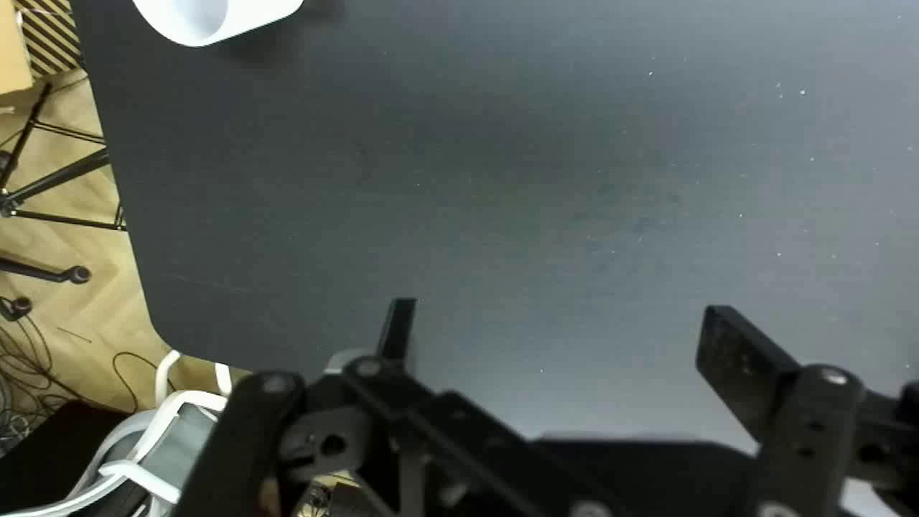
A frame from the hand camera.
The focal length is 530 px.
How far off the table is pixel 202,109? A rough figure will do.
About 0 mm.
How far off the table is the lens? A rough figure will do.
About 357 mm.
